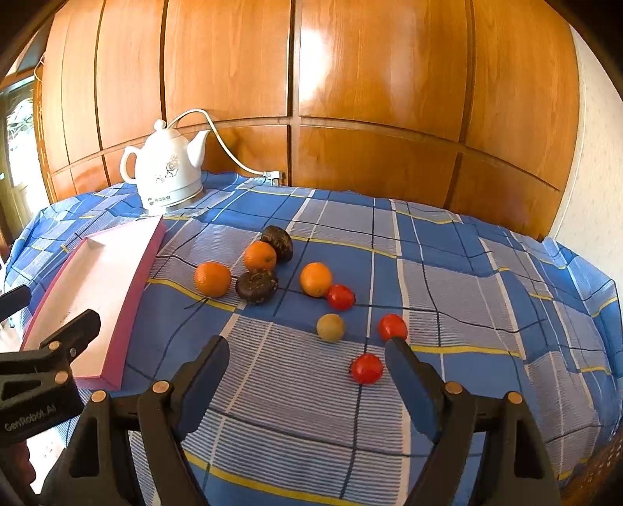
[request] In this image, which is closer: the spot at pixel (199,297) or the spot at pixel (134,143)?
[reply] the spot at pixel (199,297)
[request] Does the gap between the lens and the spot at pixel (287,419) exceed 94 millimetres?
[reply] yes
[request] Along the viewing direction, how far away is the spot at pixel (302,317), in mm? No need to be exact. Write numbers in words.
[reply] two hundred thirty-seven millimetres
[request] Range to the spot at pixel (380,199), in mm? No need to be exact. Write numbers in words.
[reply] four hundred seventy-nine millimetres
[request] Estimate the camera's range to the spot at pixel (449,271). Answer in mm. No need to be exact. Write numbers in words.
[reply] three hundred six millimetres
